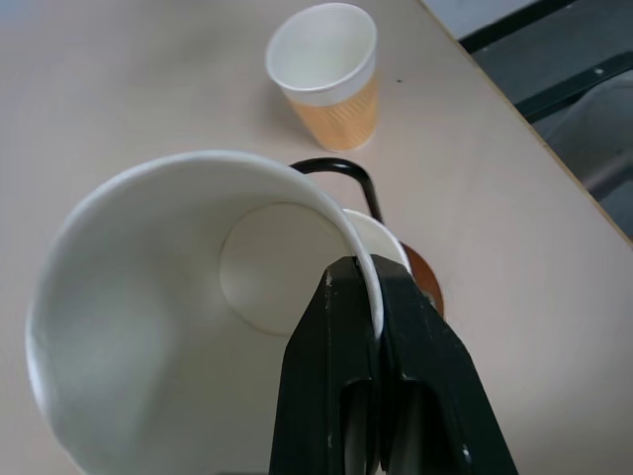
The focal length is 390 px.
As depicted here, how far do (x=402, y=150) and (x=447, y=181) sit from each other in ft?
0.138

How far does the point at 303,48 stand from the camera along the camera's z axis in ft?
0.856

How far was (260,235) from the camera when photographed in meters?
0.140

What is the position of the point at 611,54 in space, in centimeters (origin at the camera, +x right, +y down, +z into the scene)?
(75.5, -47.2, 98.3)

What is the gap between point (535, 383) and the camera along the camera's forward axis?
0.736 ft

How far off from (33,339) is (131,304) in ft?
0.097

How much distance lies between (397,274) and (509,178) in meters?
0.232

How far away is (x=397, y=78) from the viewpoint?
1.041 ft

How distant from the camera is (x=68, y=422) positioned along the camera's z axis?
0.239ft

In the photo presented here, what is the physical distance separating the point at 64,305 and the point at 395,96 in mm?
291

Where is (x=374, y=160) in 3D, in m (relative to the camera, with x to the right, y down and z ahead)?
(0.044, -0.060, 0.297)

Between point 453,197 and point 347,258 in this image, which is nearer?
point 347,258

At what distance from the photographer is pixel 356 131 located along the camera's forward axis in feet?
0.956

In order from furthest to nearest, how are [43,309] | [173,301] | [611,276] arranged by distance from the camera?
[611,276] > [173,301] > [43,309]

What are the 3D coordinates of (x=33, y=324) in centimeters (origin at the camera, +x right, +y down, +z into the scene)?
(-5.3, 1.6, 7.2)

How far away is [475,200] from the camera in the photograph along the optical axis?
0.269 m

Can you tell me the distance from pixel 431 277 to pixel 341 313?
0.201m

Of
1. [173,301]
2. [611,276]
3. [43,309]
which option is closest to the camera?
[43,309]

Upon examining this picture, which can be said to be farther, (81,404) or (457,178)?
(457,178)

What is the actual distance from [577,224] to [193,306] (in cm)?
24.2

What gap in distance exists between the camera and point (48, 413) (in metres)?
0.071

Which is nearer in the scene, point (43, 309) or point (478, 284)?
point (43, 309)

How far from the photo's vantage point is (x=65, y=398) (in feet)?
0.244
